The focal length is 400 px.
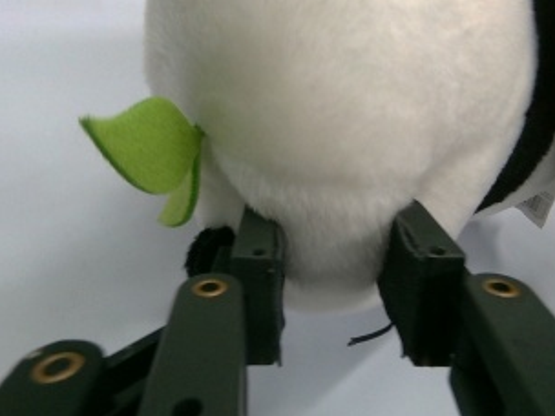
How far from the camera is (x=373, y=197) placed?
8.4 centimetres

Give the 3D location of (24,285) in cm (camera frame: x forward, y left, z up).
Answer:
(13.6, 8.4, -2.6)

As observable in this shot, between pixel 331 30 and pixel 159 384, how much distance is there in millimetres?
70

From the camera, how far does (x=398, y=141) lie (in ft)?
0.259

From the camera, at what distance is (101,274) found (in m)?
0.147

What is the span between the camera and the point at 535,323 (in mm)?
56

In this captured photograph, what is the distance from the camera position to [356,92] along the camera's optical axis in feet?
0.286

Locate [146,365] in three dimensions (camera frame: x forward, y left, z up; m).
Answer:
(0.066, 0.021, -0.026)

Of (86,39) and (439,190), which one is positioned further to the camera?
(86,39)

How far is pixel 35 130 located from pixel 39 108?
1.3 cm

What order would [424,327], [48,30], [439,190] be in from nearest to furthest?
[424,327] → [439,190] → [48,30]

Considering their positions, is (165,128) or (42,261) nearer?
(165,128)

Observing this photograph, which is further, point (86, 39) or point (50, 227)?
point (86, 39)

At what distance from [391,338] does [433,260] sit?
123mm

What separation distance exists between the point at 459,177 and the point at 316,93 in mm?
45

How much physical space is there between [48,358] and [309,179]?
5.4 cm

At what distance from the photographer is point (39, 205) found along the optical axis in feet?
0.499

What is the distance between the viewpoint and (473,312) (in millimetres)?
62

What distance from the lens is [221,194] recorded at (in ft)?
0.324

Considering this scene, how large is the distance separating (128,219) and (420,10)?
0.422ft

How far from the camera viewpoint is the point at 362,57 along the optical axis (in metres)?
0.086

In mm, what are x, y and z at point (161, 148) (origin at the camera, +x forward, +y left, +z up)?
(79, 23, 12)

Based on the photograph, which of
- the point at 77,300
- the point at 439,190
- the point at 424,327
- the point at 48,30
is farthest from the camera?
the point at 48,30
